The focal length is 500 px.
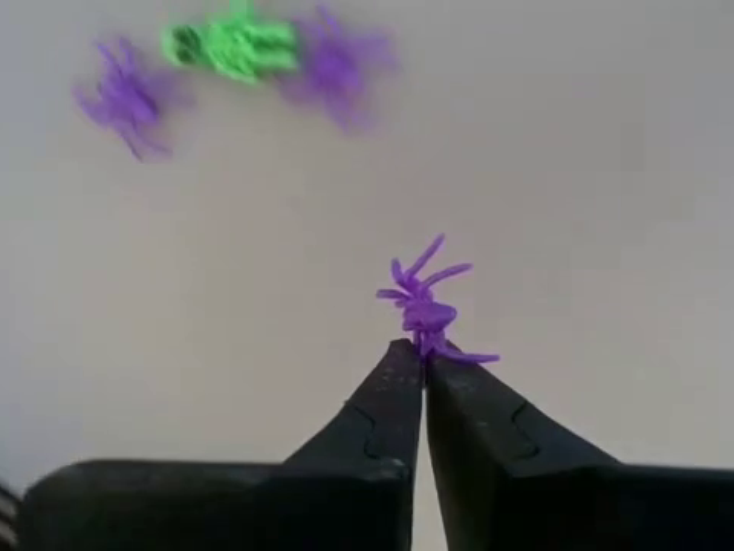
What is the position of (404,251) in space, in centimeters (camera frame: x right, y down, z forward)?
(1.1, -0.7, 15.2)

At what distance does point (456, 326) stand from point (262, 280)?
6.4cm

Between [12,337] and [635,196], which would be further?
[12,337]

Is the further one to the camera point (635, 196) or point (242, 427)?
point (242, 427)

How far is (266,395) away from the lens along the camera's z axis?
17.4cm

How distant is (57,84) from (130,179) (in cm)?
3.2

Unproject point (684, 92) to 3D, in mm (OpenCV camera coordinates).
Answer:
(84, -48, 132)

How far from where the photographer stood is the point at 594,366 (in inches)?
6.44

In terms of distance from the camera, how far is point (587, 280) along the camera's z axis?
15.3 cm

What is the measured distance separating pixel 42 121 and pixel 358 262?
10.2cm

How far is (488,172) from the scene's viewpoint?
0.466ft

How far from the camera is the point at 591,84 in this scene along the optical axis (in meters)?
0.132

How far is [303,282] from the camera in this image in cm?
15.7

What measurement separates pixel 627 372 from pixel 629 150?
73 mm

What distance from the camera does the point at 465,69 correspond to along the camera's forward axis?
132mm

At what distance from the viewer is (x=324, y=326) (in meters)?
0.163

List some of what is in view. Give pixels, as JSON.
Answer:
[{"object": "tiny purple plastic spider", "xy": [427, 300]}]
